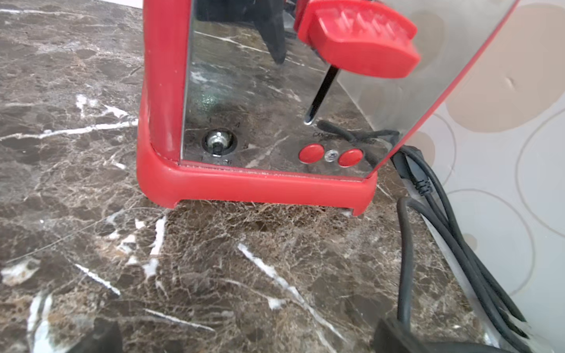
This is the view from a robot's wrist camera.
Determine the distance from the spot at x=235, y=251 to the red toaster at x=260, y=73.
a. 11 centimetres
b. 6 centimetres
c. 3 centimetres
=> a.
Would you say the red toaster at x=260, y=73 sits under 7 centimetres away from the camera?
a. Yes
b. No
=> b.
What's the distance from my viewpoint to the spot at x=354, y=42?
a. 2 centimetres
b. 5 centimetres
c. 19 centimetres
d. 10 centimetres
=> d.
